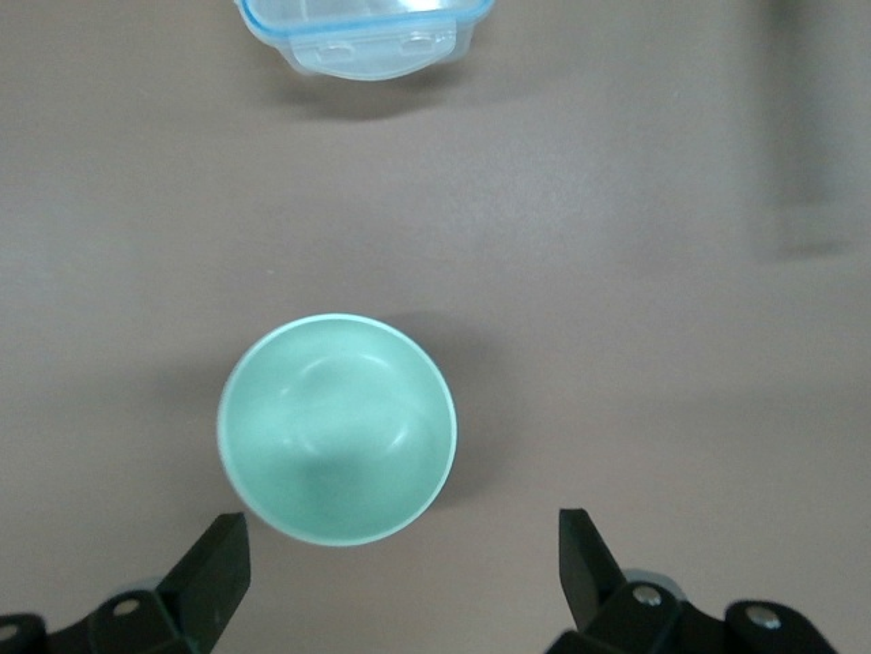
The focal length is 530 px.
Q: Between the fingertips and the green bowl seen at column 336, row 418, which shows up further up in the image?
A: The green bowl seen at column 336, row 418.
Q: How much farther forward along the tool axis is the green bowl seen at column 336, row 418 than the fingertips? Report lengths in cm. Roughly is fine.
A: 18
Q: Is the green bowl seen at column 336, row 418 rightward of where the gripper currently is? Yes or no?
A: No.
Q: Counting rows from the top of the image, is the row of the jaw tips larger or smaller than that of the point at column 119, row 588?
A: Smaller.
